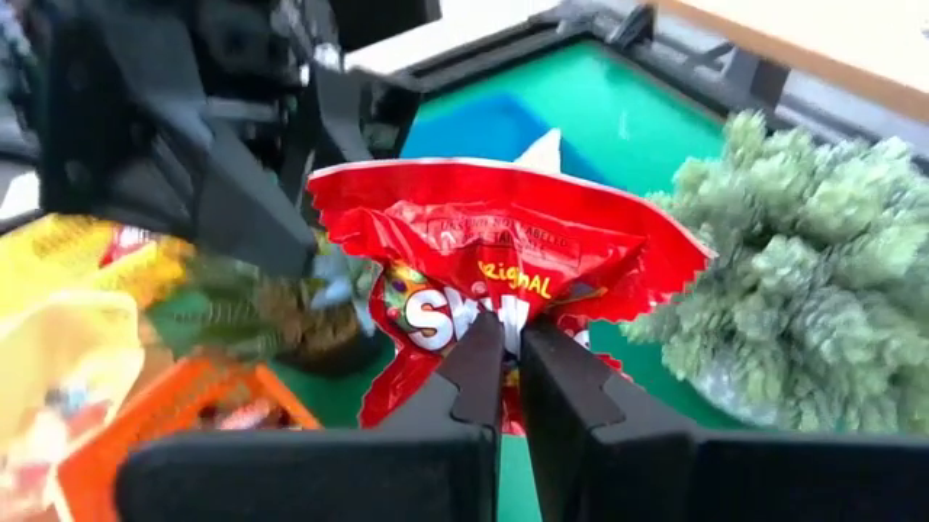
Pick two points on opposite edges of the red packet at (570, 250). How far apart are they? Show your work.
Actual span ≈ 6.4 cm
Edge pixels: (370, 293), (679, 227)
Span in the image = sqrt((679 - 370)^2 + (293 - 227)^2) = 316 px
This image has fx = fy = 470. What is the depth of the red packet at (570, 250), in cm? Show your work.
Depth = focal length * actual span / span in the image = 470 * 6.4 / 316 = 9.5 cm
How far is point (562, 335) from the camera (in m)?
0.088
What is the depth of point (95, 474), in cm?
25.9
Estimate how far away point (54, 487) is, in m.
0.241
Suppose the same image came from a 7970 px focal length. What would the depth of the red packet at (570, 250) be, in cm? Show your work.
Depth = focal length * actual span / span in the image = 7970 * 6.4 / 316 = 161.4 cm
